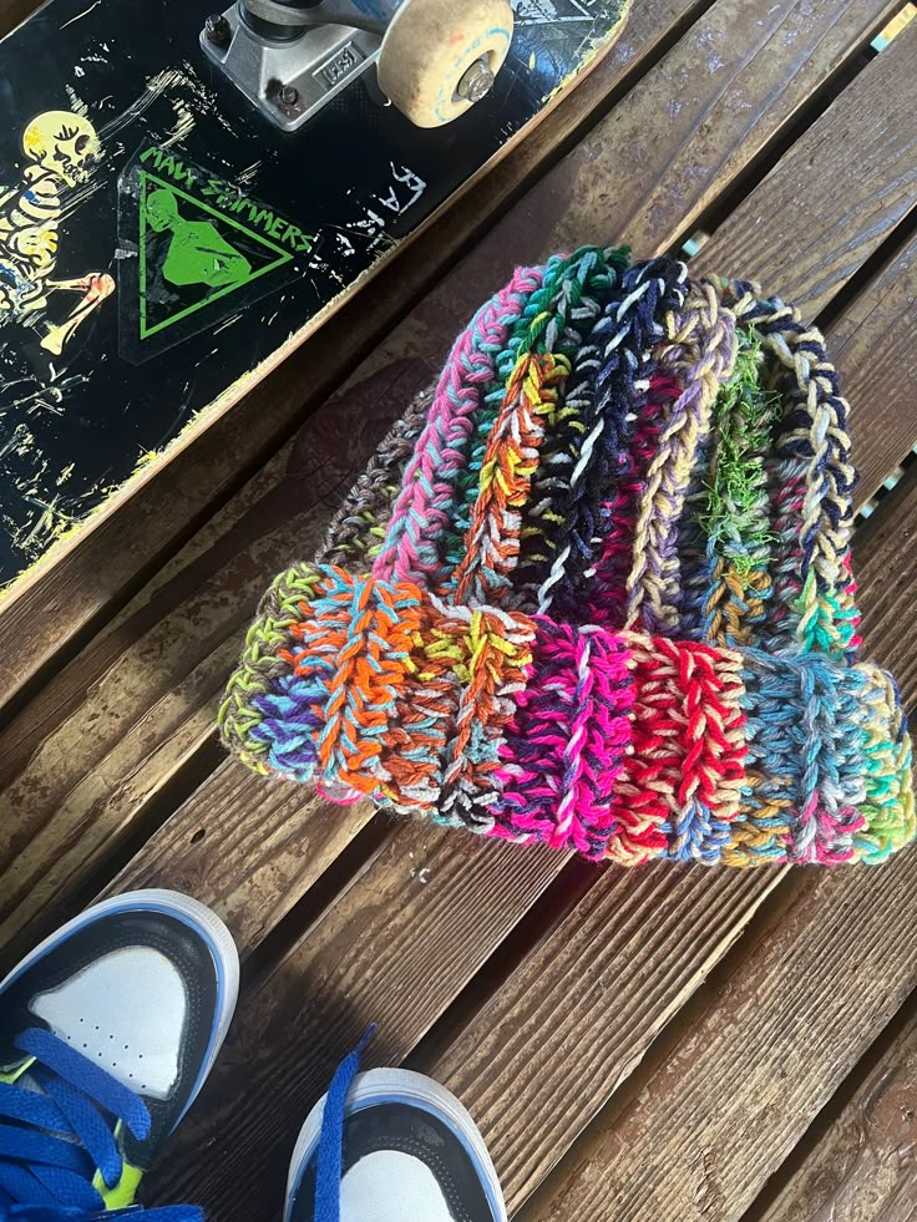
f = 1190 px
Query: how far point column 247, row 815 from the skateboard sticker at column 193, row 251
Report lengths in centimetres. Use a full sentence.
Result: Measured point to point, point column 247, row 815 and the skateboard sticker at column 193, row 251 are 23.4 centimetres apart.
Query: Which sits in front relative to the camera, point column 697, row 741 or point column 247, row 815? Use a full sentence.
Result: Comparing point column 697, row 741 with point column 247, row 815, the nearer to the camera is point column 697, row 741.
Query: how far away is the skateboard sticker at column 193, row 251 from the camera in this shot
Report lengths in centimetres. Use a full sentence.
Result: The depth of the skateboard sticker at column 193, row 251 is 48.6 centimetres.
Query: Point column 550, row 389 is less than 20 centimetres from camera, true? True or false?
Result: False
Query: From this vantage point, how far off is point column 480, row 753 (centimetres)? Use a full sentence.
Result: From the viewpoint of this photo, point column 480, row 753 is 40.7 centimetres away.
